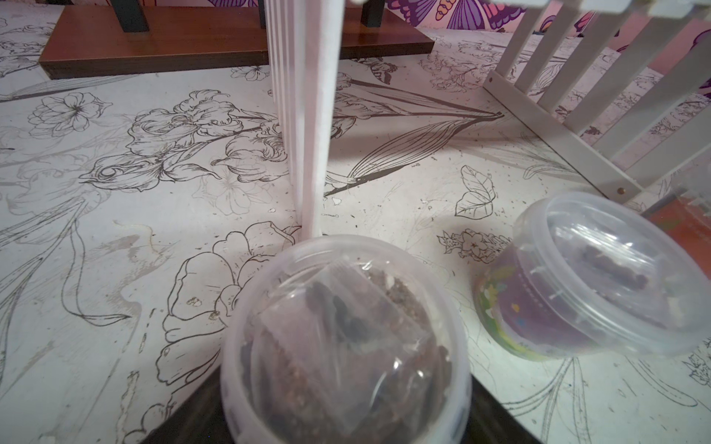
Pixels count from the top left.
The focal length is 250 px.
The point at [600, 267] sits 105 millimeters from the camera.
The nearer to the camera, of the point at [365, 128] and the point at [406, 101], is the point at [365, 128].
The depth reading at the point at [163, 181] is 180 millimeters.
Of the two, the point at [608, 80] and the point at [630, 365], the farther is the point at [608, 80].
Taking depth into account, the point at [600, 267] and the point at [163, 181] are 253 millimeters apart.
